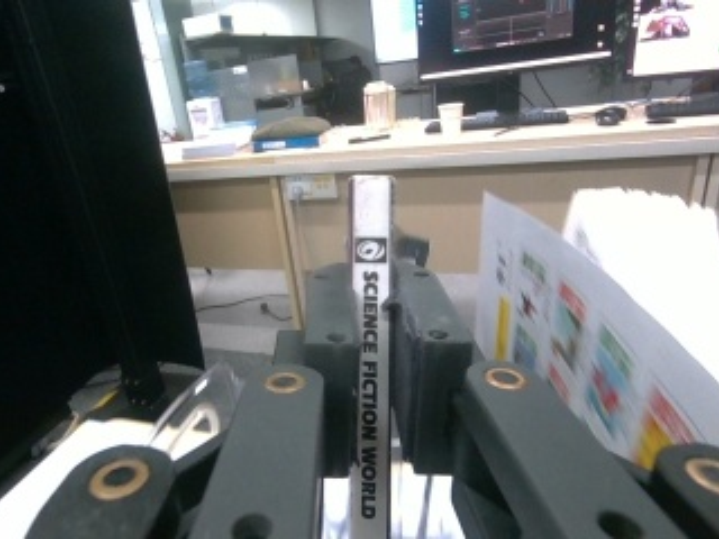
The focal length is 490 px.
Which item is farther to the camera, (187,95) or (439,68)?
(187,95)

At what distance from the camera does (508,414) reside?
0.066 metres

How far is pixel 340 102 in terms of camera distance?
482.6 cm

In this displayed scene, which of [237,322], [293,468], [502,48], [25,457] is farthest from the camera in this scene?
[237,322]

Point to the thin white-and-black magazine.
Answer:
(371,371)

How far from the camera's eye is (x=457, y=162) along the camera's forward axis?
4.692 ft

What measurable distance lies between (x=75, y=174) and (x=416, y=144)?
3.183 ft

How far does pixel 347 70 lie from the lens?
4.686 metres

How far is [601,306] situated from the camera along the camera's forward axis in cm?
16.2

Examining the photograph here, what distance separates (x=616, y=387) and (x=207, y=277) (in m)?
2.588

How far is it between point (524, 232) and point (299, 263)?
1.550m

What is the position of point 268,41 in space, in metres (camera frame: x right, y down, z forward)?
(-0.911, -2.271, 4.800)

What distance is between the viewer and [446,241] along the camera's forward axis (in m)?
1.559

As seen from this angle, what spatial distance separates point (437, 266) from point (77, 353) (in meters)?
1.184

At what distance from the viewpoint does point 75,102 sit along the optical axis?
1.222 metres

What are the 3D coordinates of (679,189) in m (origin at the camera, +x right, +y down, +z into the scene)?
(0.835, -0.209, 1.339)

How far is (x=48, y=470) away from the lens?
0.461 metres

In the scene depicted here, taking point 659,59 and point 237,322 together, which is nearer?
point 659,59
